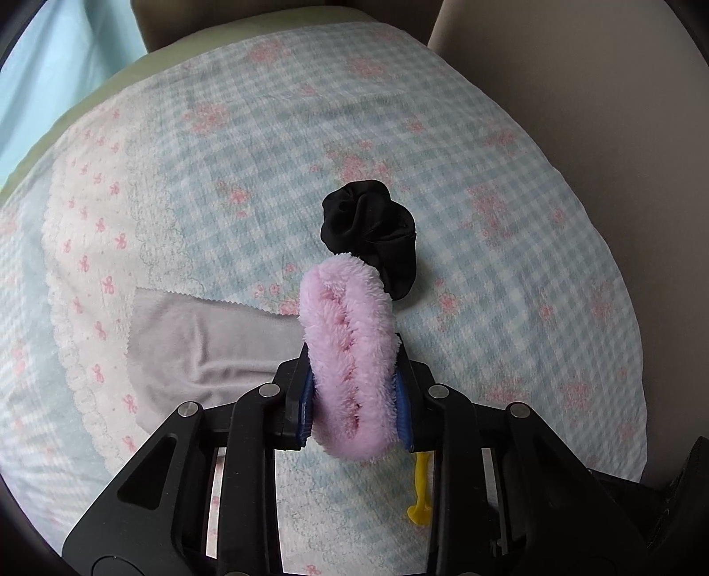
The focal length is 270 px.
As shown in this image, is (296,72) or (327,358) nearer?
(327,358)

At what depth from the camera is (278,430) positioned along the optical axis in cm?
6.6

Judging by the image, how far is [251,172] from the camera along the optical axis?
189 millimetres

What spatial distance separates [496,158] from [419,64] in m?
0.154

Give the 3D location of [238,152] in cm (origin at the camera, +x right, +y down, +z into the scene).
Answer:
(-9.5, -9.7, 19.2)

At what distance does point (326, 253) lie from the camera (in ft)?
0.588

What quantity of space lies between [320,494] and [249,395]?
12.7 cm

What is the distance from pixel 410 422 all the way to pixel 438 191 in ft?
0.590

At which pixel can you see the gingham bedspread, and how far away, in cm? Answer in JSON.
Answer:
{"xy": [510, 248], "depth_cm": 19.9}

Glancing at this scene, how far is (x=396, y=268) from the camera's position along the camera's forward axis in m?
0.154

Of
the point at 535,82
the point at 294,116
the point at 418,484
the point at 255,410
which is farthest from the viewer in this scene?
the point at 535,82

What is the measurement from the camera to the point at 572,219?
0.704 ft

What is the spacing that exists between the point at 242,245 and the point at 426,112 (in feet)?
0.683

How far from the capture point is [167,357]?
14.6cm

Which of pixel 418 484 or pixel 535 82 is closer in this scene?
pixel 418 484

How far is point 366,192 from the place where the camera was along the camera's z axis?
15.0cm

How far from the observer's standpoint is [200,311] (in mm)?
158

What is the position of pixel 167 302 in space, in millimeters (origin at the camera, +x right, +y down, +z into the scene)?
(-130, 21, 155)
